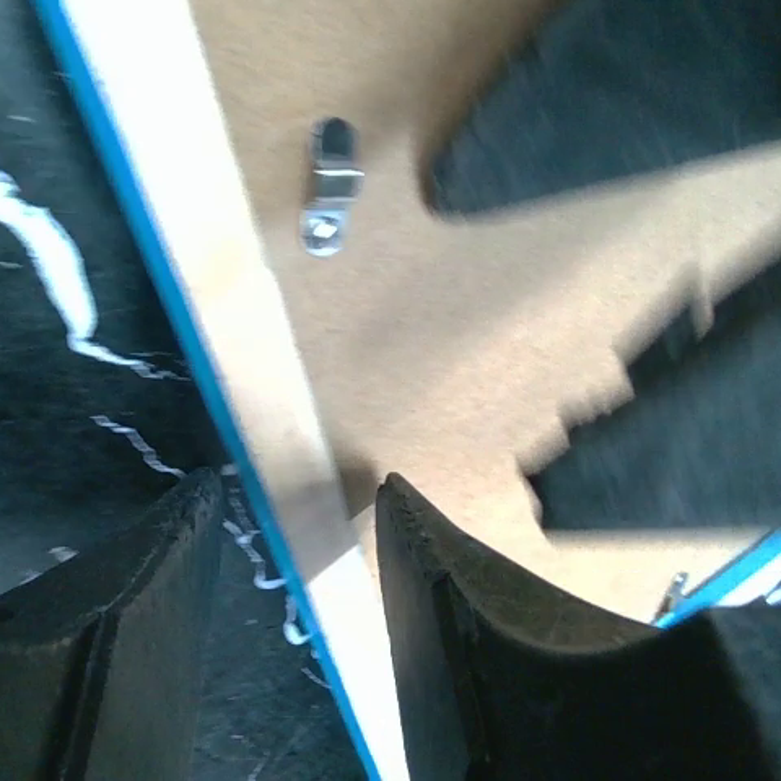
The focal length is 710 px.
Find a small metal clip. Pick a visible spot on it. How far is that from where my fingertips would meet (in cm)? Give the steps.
Where the fingertips would meet: pixel (295, 481), depth ~ 14.9 cm
Small metal clip: pixel (335, 179), depth ~ 11.8 cm
Ahead = object depth - fingertip depth = 11.8 - 14.9 = -3.1 cm
Right of the fingertips ~ 0.7 cm
Down from the fingertips ~ -5.4 cm
Total distance = sqrt(ahead**2 + right**2 + down**2) = sqrt((-3.1)**2 + 0.7**2 + (-5.4)**2) = 6.3 cm
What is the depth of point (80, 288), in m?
0.120
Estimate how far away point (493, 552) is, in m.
0.098
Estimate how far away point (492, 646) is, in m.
0.061
